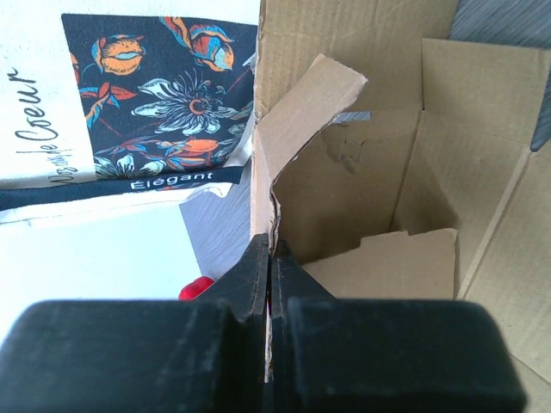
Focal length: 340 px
Roughly how far is pixel (448, 71) from pixel (374, 200) in the actual scene, in centimetres? No need to be exact. Spell it out. -> eight centimetres
Who's closer to the camera, pixel (138, 24) or pixel (448, 71)? -> pixel (448, 71)
How much distance lies between pixel (138, 24) and pixel (453, 270), point to point, in centimetres? No need to be exact. Spell it out. -> twenty-three centimetres
How much further away from here is pixel (453, 270) than pixel (316, 76), in centimetres? No need to be exact. Spell it out. -> five centimetres
